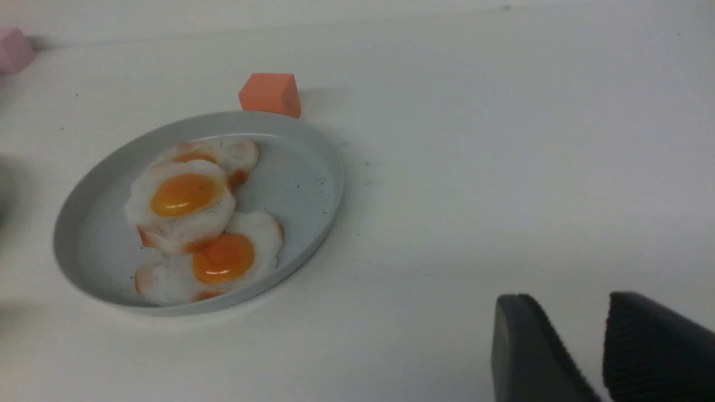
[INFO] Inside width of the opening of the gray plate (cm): 17
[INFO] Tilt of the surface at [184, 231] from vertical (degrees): 85
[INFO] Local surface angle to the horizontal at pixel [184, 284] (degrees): 5
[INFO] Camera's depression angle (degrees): 43
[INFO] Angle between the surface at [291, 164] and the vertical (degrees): 89
